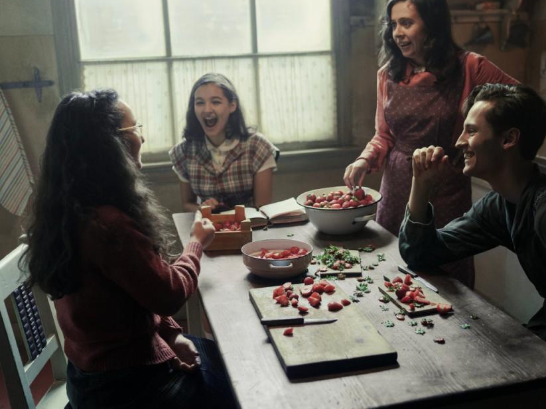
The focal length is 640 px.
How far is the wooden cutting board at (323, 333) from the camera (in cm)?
140.1
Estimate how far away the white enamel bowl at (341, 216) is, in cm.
219.9
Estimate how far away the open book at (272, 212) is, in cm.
240.0
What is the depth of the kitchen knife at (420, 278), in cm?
183.1
